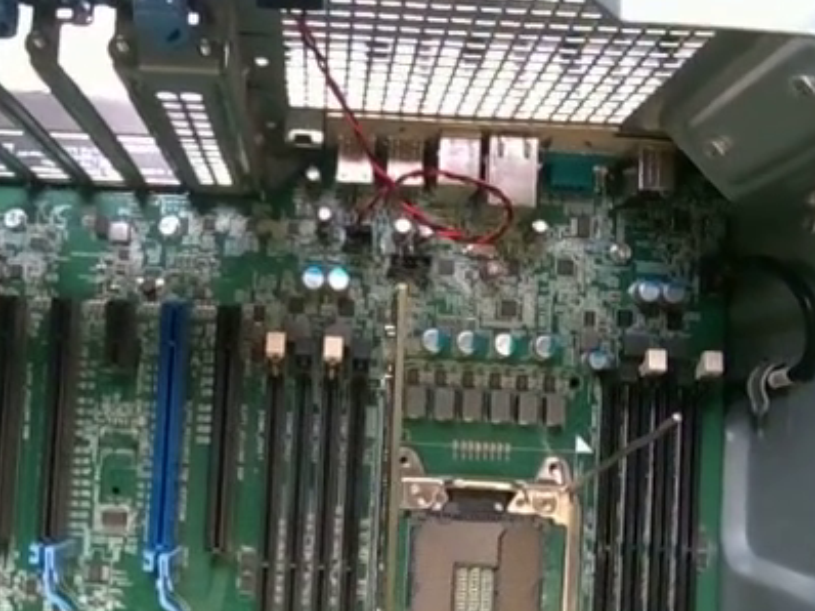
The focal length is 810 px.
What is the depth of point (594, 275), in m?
0.306
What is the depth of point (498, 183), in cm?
27.6
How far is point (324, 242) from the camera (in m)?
0.307
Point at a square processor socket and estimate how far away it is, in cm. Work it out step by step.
Position in the image: (474, 573)
Endpoints: (411, 594), (540, 597)
Apparent span = √((540 − 411)² + (597 − 594)²) = 129 px
Physical span ≈ 4.8 cm
Depth = focal length × physical span ÷ apparent span = 810 × 4.8 ÷ 129 = 30.1 cm
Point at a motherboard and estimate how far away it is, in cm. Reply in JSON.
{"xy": [216, 456], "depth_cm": 29.4}
